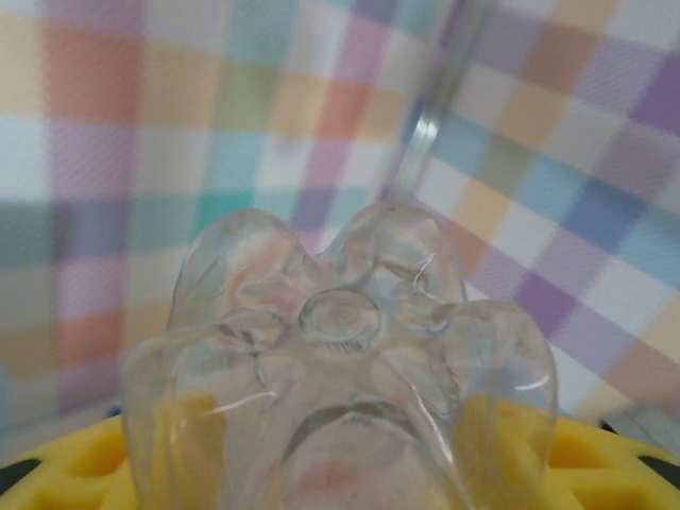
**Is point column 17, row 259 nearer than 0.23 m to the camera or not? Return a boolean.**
false

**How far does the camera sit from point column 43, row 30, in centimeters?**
36 cm

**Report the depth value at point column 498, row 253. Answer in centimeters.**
74 cm

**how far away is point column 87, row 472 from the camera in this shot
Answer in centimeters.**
6 cm

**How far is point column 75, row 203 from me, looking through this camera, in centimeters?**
47 cm

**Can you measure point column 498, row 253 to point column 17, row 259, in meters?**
0.70 m

